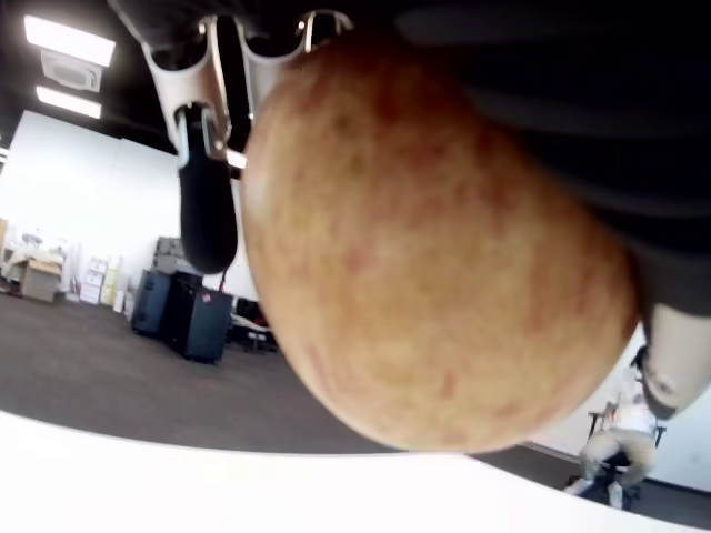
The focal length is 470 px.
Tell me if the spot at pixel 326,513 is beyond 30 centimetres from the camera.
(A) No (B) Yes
(B) Yes
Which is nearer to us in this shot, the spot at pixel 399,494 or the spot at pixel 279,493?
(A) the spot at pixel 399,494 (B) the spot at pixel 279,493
(B) the spot at pixel 279,493
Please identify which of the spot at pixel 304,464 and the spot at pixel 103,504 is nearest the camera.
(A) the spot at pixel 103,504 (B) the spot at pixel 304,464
(A) the spot at pixel 103,504
